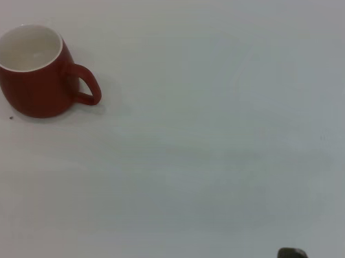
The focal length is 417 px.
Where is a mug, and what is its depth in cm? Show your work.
Position in the image: (34, 70)
Opposite edges: (31, 25), (57, 115)
Size in pixels = √((57 − 31)² + (115 − 25)²) = 94 px
Actual size ≈ 11.1 cm
Distance from the camera = focal length × actual size / size in pixels = 417 × 11.1 / 94 = 49.2 cm
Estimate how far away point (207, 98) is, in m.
0.58
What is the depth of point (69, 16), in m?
0.64
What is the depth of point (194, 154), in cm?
53.7
